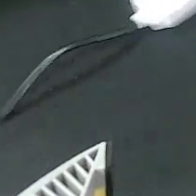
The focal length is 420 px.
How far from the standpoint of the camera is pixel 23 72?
0.29m

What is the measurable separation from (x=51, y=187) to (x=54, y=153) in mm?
159

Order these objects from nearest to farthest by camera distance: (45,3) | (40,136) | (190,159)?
(190,159) → (40,136) → (45,3)

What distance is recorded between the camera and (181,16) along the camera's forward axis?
0.28 metres

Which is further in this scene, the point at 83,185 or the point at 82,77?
the point at 82,77

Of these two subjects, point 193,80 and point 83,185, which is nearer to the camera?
point 83,185

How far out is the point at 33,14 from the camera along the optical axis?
311mm

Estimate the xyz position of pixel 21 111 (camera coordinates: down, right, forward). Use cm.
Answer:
(0.9, -5.0, 28.2)

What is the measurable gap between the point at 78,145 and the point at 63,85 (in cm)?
4.3

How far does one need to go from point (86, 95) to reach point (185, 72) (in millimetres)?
65

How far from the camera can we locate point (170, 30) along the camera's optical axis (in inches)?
10.89

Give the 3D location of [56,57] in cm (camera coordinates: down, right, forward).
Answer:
(-2.8, -2.8, 29.1)

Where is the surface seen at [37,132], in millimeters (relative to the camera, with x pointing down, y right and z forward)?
(22, -38, 273)

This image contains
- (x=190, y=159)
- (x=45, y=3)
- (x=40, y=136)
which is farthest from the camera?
(x=45, y=3)

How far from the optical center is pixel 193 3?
0.28 m

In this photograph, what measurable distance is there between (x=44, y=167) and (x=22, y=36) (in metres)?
0.10

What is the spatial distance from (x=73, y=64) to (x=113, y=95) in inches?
1.46

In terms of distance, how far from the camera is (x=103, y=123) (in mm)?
264

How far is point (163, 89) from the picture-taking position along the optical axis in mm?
262

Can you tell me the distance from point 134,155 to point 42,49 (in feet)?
0.33

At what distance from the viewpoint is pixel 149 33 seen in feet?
0.92

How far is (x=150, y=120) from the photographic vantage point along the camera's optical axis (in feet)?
0.84

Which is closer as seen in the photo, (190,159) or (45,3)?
(190,159)
